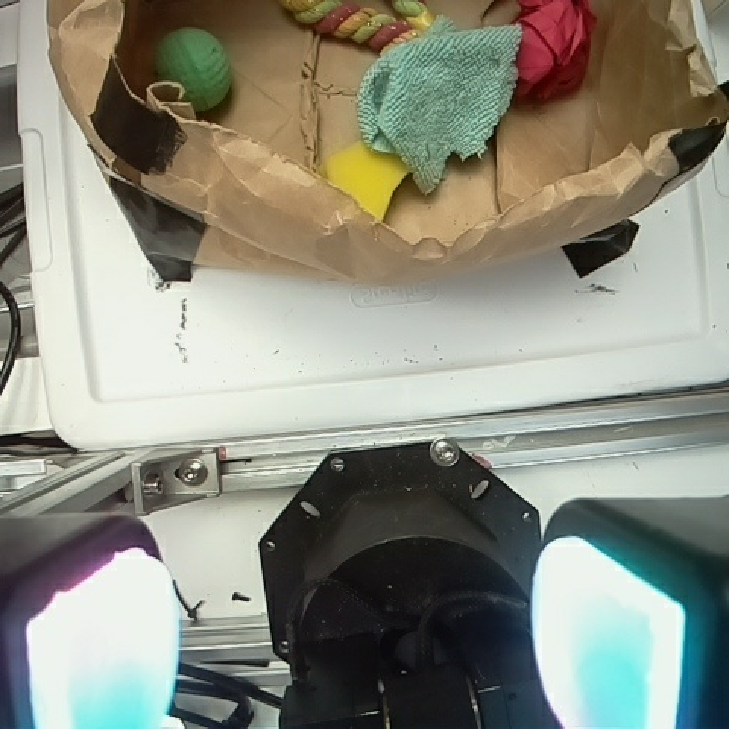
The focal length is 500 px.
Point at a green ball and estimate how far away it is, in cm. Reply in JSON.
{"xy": [193, 59], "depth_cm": 24.9}
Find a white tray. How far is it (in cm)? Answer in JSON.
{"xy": [224, 356], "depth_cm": 27.6}
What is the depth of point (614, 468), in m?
0.269
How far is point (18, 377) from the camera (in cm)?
29.1
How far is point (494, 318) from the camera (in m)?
0.271
